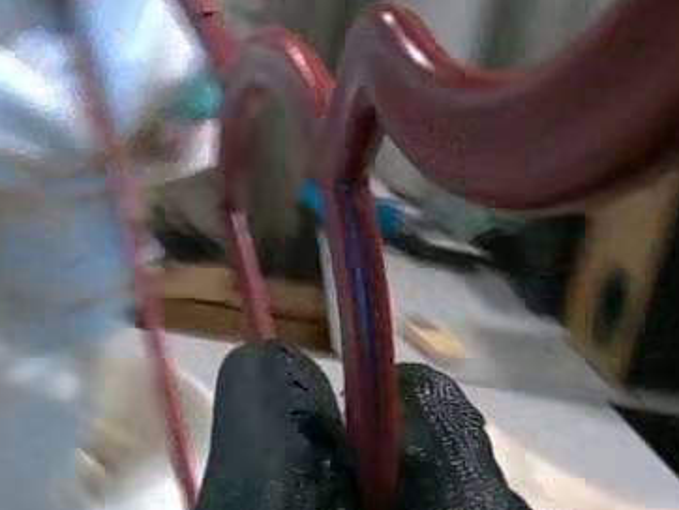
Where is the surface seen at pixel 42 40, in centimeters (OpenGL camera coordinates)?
(-9.8, 7.0, -25.0)

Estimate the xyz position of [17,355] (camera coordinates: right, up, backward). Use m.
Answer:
(-0.137, -0.043, -0.309)

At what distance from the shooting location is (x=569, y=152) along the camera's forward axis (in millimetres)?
51

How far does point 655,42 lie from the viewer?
0.150ft

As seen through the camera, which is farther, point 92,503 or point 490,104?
point 92,503

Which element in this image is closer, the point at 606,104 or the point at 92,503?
the point at 606,104

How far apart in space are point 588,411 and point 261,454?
0.789 metres

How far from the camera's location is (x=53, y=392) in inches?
12.69

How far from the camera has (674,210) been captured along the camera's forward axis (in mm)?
856

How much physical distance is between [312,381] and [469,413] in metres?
0.017

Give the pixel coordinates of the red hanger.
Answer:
(567, 104)

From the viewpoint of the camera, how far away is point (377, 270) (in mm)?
72

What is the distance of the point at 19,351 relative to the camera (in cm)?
30.9

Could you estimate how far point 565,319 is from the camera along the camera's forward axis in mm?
1022

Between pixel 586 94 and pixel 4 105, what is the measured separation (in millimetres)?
226

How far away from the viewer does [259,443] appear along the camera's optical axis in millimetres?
67
